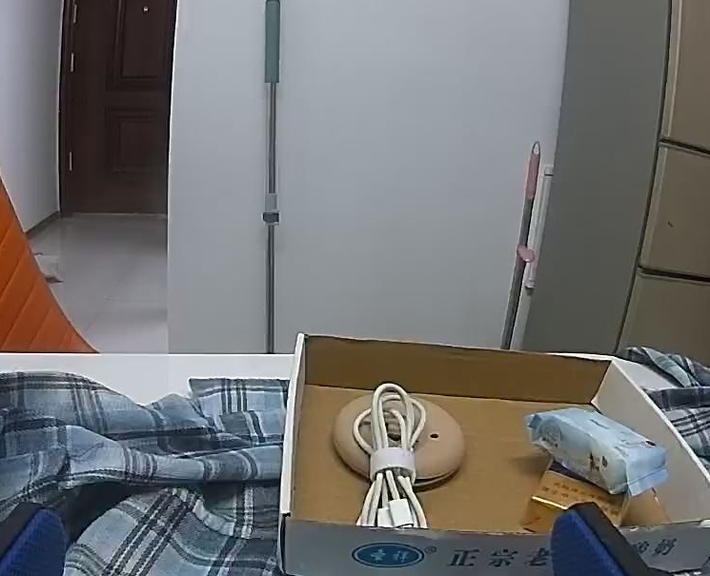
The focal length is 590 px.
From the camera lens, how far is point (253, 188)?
1375mm

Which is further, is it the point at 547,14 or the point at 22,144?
the point at 22,144

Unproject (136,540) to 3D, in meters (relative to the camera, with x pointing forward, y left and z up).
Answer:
(0.233, 0.097, -0.113)

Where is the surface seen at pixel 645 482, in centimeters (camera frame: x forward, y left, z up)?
(27.4, -15.8, -10.0)

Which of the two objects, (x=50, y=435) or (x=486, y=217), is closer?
(x=50, y=435)

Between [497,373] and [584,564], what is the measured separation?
0.329m

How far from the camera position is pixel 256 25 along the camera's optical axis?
1254 mm

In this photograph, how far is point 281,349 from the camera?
151.9 centimetres

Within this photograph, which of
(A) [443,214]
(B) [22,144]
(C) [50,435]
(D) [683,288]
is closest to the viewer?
(C) [50,435]

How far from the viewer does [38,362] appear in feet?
1.356

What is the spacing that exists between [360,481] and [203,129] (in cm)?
116.3

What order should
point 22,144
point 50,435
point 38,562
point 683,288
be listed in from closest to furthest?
point 38,562, point 50,435, point 683,288, point 22,144

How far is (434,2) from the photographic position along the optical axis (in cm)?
128.9

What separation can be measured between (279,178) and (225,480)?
115.4 cm

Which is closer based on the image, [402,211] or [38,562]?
[38,562]

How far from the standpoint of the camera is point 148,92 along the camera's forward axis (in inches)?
141.21

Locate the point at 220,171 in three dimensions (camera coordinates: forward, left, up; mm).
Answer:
(1352, 316, 280)

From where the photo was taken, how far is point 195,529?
0.261 meters

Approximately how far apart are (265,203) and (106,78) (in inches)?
112.90

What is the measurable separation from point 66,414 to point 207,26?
3.945 feet

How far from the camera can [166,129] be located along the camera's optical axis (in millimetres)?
3686

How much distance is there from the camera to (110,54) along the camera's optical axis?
3.475 m

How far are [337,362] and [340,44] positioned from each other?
1.090 meters
